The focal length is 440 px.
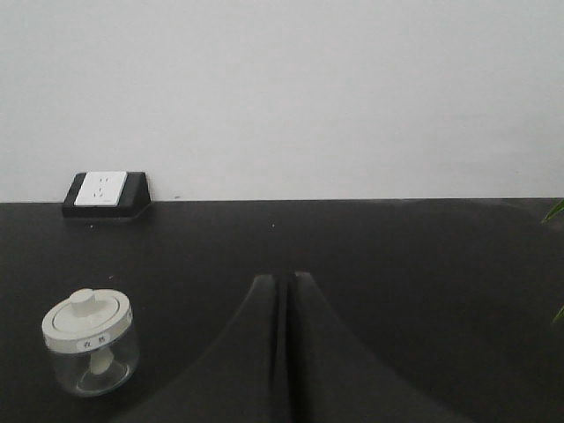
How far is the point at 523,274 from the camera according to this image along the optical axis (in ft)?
1.98

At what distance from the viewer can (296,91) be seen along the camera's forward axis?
815mm

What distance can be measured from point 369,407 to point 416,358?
0.43m

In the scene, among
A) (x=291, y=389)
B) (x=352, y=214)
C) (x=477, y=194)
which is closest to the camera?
(x=291, y=389)

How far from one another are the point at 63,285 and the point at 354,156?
0.55 m

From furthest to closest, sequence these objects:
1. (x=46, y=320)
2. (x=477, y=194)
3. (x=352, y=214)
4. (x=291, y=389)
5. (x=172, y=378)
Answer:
(x=477, y=194), (x=352, y=214), (x=172, y=378), (x=46, y=320), (x=291, y=389)

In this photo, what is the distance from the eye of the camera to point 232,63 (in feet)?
2.64

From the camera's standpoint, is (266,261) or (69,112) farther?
(69,112)

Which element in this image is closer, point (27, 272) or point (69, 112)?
point (27, 272)

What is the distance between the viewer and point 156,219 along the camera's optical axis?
83.5 cm

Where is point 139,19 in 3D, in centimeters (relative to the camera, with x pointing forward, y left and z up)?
(78.9, 25.9, 32.4)

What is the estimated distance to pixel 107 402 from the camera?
1.377ft

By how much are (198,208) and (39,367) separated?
44.6 cm

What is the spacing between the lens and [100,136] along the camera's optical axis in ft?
2.91

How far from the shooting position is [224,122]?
85.2cm

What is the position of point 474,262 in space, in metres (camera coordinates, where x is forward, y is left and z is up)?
(0.637, -0.281, -0.094)

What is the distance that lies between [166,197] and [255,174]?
202 mm

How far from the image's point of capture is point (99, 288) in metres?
0.62

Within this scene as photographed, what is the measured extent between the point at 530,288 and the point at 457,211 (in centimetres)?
25.5

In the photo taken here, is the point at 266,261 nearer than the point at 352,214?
Yes

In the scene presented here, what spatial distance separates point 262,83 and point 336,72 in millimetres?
139

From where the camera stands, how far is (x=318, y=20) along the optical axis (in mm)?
763

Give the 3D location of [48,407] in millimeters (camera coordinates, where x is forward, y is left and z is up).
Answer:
(419, 225, -202)
